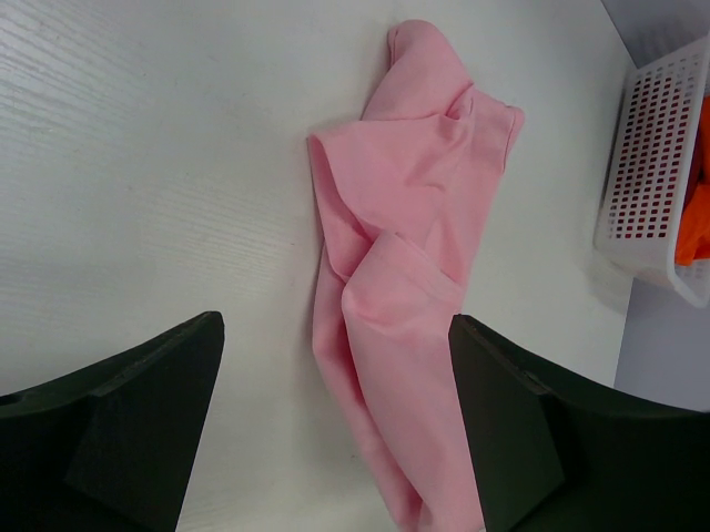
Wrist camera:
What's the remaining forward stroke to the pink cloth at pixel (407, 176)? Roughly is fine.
18cm.
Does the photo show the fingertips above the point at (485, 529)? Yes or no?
Yes.
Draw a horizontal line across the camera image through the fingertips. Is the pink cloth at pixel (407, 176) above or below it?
Above.
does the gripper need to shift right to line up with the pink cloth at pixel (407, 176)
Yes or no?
Yes.
